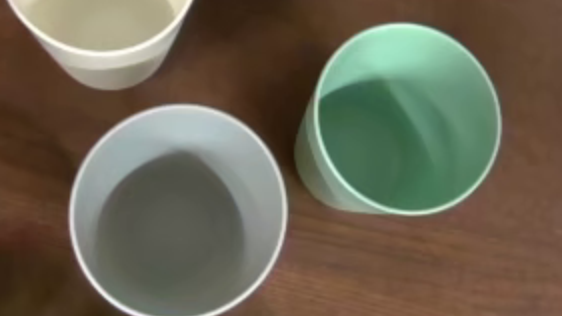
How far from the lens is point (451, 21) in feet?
1.20

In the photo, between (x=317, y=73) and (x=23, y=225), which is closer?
(x=23, y=225)

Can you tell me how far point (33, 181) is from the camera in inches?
12.03

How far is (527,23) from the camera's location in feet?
1.22

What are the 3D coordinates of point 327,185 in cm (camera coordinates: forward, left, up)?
(27.1, -1.9, -1.1)

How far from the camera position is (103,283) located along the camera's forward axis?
23.8 cm

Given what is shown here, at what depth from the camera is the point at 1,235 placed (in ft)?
0.98

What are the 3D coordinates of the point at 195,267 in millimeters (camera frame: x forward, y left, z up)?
(306, 40, -50)

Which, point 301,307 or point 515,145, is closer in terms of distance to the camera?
point 301,307

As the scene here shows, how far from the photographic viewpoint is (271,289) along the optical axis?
317 mm

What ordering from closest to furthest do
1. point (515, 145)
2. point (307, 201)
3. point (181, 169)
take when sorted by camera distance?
point (181, 169) → point (307, 201) → point (515, 145)

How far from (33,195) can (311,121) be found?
0.466 feet

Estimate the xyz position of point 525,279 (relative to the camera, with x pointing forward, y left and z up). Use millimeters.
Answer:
(342, -125, -62)

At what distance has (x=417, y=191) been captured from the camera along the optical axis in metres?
0.31

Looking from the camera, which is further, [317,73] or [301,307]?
[317,73]

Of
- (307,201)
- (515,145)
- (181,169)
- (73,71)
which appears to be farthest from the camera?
(515,145)

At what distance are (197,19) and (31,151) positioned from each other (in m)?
0.11

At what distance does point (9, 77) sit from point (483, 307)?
0.26 m

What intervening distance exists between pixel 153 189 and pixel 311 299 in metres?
0.09

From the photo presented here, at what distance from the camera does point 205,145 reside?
0.27 metres

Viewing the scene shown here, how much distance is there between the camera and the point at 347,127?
0.33 meters

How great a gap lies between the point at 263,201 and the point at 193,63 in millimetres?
105

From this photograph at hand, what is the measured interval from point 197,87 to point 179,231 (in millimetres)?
74
